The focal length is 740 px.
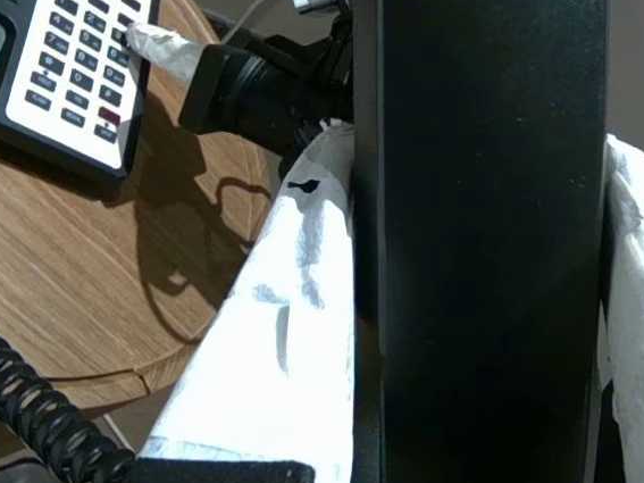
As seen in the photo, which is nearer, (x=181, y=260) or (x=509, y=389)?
(x=509, y=389)

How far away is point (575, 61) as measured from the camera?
0.111m

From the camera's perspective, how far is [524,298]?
0.386ft

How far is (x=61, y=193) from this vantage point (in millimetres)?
476

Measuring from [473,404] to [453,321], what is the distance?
1.4 cm

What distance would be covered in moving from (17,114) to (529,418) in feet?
1.275

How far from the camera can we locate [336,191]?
0.393 ft

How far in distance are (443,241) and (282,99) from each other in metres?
0.343

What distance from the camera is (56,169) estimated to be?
0.479 m

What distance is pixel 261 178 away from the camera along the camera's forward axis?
0.636 m

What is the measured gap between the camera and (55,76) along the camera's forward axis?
455 mm

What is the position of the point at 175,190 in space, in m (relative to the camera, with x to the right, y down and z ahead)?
(-0.105, -0.039, 0.555)

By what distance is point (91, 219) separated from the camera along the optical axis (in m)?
0.485

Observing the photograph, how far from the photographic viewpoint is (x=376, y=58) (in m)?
0.114

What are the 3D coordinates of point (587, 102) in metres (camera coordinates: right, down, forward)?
(0.042, -0.022, 0.112)

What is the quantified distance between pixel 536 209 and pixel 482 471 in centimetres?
4.4

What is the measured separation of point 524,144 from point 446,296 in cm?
2.7

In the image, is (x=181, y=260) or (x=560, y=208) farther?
(x=181, y=260)

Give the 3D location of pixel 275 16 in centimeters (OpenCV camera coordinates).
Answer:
(-6.6, -33.0, 107.1)
